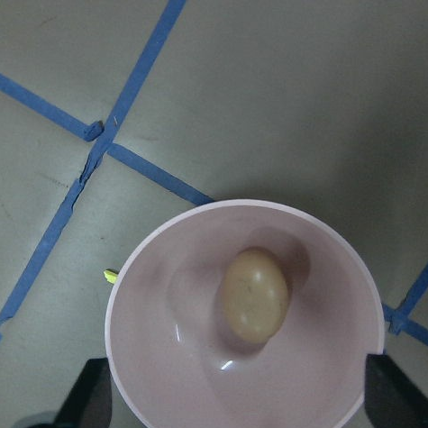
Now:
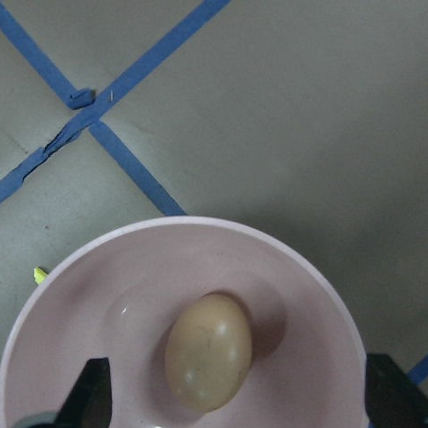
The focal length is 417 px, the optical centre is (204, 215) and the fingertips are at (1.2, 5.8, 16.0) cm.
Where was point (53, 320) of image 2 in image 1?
[131, 306]
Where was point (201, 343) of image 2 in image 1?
[244, 292]
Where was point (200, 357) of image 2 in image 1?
[247, 302]
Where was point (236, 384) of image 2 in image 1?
[281, 313]
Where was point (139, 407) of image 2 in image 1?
[215, 351]
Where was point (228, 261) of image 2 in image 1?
[248, 223]
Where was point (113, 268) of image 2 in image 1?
[161, 256]
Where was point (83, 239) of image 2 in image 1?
[132, 239]
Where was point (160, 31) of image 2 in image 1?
[136, 53]
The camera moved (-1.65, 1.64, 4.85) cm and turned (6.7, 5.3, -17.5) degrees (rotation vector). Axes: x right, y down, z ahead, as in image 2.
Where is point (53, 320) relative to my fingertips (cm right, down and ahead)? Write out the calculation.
In image 1: (131, 306)
Lens distortion: small
With the camera's turn undone = (131, 306) rotated by (-6.7, -5.3, 17.5) degrees = (55, 327)
Shift in y = 327 − 320 = 7 px, too small to triangulate
Depth by eye ≈ 18.9 cm
Right of the camera = (x − centre x) × depth ÷ focal length = (53 − 204) × 18.9 ÷ 417 = -6.8 cm
Down from the camera = (y − centre y) × depth ÷ focal length = (320 − 215) × 18.9 ÷ 417 = 4.8 cm
Offset = (right, down, depth) − fingertips = (-6.8, 4.8, 18.9) − (1.2, 5.8, 16.0) = (-8.0, -1.0, 2.9) cm
Between the fingers? no
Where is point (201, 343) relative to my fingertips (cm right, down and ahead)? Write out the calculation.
In image 1: (244, 292)
Lens distortion: small
With the camera's turn undone = (244, 292) rotated by (-6.7, -5.3, 17.5) degrees = (173, 346)
Shift in x = 173 − 201 = -28 px
Pixels from centre = 173 − 204 = -31 px
Depth = (focal length × move right − pixels from centre × move ahead) ÷ shift = (417 × (-1.65) − (-31) × 4.85) ÷ (-28) = (-688.05 − (-150.35)) ÷ (-28) = -537.7 ÷ (-28) = 19.2 cm
Right of the camera = (x − centre x) × depth ÷ focal length = (201 − 204) × 19.2 ÷ 417 = -0.1 cm
Down from the camera = (y − centre y) × depth ÷ focal length = (343 − 215) × 19.2 ÷ 417 = 5.9 cm
Offset = (right, down, depth) − fingertips = (-0.1, 5.9, 19.2) − (1.2, 5.8, 16.0) = (-1.3, 0.1, 3.2) cm
Between the fingers? no
